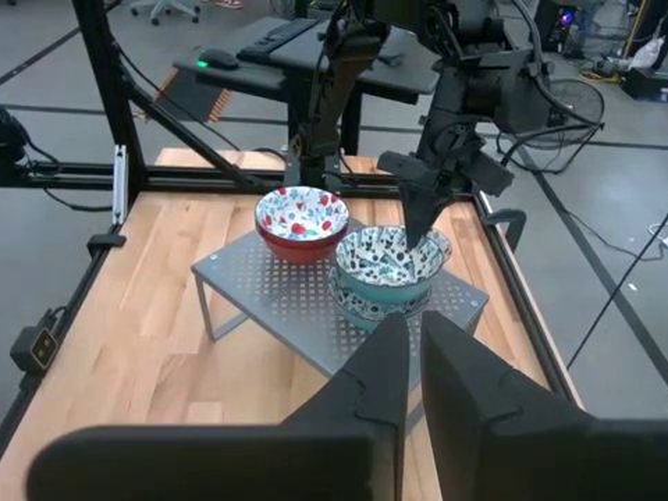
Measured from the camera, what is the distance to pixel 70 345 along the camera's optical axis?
0.669 meters

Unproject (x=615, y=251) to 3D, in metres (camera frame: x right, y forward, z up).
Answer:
(1.459, 2.204, -0.003)

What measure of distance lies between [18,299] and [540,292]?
6.836 feet

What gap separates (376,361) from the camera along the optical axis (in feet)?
0.252

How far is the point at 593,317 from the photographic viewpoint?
185.0cm

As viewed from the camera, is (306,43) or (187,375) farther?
(306,43)

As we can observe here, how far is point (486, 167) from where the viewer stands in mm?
485

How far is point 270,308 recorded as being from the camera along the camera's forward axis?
54.8 cm

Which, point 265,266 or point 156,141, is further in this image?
point 156,141

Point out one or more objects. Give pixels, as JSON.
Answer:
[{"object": "teal-patterned mini bowl", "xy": [376, 309]}]

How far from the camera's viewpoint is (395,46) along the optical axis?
52.61 inches

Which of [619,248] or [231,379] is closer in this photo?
[231,379]

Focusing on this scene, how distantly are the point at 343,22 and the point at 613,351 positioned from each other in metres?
1.707

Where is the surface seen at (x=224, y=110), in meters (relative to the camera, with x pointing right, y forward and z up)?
(-0.713, 3.056, 0.924)

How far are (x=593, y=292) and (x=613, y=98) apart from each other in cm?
274.0

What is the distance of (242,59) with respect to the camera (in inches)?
52.49

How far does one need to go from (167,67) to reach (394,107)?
169.3 cm

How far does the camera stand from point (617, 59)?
13.678 ft
